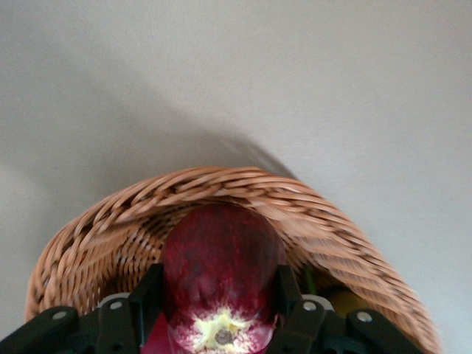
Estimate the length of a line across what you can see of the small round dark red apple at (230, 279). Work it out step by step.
Real size ≈ 5.2 cm
Edges: (164, 279), (273, 279)
Apparent size = 273 − 164 = 109 px
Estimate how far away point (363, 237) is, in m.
0.190
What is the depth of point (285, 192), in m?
0.173
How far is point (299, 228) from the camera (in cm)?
21.8
